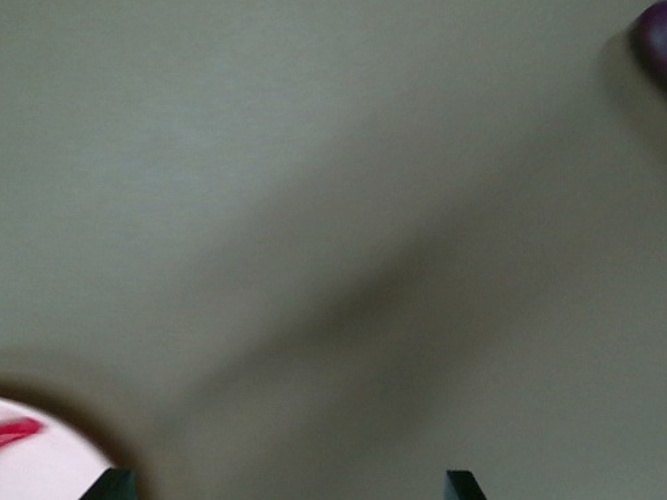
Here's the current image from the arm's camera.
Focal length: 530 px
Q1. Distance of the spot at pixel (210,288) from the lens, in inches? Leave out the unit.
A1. 11.9

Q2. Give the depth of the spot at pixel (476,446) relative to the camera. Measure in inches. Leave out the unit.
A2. 13.0

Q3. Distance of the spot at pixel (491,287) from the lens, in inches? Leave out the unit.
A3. 12.5

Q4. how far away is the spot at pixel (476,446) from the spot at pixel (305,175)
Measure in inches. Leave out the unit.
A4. 8.0

